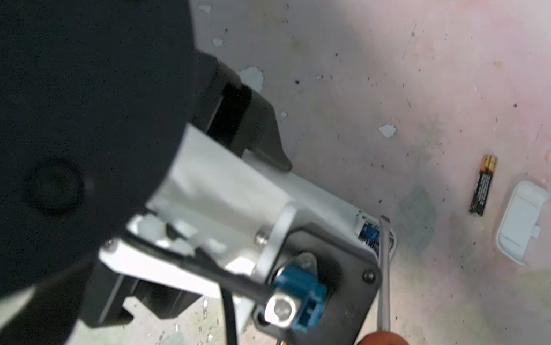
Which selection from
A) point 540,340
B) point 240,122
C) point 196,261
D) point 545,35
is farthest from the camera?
point 545,35

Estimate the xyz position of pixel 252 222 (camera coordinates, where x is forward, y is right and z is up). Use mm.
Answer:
(125, -6, -16)

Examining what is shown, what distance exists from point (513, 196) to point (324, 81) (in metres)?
0.16

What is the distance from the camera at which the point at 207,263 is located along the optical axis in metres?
0.09

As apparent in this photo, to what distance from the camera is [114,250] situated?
0.14 meters

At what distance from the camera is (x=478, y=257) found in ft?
0.77

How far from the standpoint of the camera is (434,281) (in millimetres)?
234

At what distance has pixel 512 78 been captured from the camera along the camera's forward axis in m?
0.26

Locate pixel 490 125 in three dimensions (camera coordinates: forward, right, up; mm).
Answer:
(250, 164, 35)

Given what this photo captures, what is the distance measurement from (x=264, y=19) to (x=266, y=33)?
1.0 cm

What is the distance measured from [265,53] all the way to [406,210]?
0.14 meters

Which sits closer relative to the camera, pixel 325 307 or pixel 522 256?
pixel 325 307

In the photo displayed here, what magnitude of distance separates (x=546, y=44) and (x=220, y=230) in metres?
0.30

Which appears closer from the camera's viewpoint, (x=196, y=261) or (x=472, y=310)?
(x=196, y=261)

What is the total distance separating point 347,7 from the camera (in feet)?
0.90

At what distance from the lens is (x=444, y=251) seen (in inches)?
9.31

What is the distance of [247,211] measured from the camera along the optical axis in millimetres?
127

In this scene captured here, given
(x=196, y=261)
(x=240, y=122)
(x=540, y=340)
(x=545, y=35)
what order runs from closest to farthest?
(x=196, y=261), (x=240, y=122), (x=540, y=340), (x=545, y=35)

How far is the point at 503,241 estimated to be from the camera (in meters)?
0.23

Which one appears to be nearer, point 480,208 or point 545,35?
point 480,208

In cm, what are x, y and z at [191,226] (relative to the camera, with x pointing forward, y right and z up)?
(11.4, -2.2, -1.5)

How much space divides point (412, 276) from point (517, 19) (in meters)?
0.21

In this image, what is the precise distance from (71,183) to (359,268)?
7.3 cm
